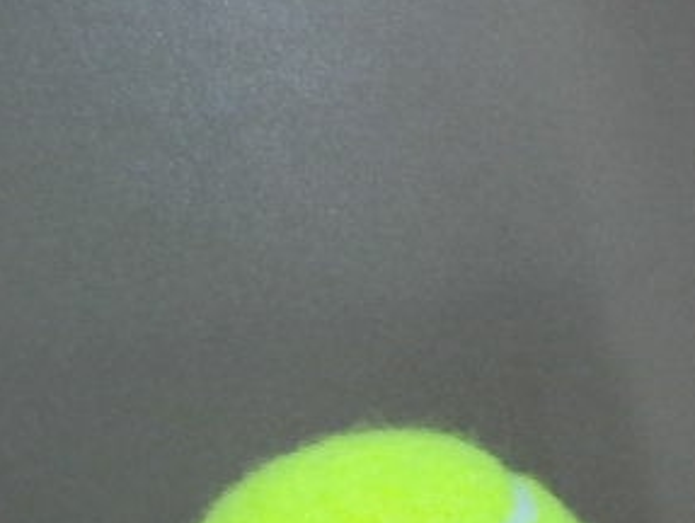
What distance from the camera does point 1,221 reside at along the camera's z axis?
20.4cm

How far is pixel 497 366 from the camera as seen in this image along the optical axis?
20.9cm

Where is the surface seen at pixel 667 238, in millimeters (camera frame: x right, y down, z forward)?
(61, -5, 218)

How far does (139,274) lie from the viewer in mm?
205

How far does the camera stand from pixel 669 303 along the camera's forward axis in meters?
0.215

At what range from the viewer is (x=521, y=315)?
21.1 cm

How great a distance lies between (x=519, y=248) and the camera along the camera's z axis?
21.4 cm

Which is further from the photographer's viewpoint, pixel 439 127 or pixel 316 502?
pixel 439 127

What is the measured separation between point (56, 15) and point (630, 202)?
0.117m

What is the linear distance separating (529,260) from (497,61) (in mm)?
40

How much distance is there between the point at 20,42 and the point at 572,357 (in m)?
0.121

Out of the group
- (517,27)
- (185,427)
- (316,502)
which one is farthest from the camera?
(517,27)

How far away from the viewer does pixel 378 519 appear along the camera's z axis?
0.125 meters

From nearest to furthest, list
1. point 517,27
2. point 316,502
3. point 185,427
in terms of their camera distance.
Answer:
point 316,502
point 185,427
point 517,27

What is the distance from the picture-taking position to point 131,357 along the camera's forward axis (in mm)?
203

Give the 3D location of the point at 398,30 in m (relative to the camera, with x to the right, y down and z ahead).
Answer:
(0.010, -0.046, 0.219)

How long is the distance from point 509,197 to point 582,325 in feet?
0.091

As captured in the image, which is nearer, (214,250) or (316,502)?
(316,502)

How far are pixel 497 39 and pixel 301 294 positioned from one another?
0.065 meters

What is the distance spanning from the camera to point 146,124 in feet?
0.690

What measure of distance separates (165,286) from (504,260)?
0.064m

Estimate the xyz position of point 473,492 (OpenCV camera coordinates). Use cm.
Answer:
(1.4, 2.6, 13.1)
